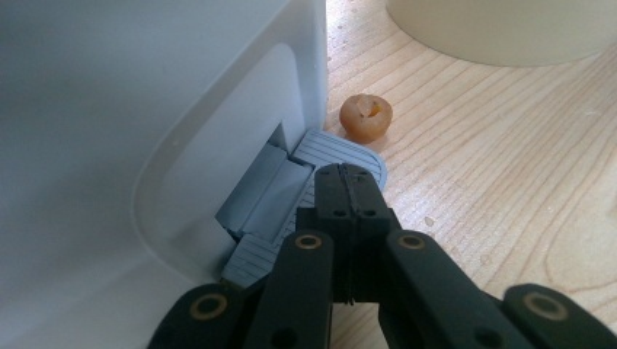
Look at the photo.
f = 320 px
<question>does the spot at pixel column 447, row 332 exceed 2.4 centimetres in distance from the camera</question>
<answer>yes</answer>
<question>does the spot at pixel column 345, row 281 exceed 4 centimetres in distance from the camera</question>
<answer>yes</answer>
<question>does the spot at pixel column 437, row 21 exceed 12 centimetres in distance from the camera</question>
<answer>yes</answer>
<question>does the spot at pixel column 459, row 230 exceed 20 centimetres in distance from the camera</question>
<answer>no</answer>
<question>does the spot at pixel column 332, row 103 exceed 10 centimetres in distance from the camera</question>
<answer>yes</answer>
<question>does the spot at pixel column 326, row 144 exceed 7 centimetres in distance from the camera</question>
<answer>yes</answer>
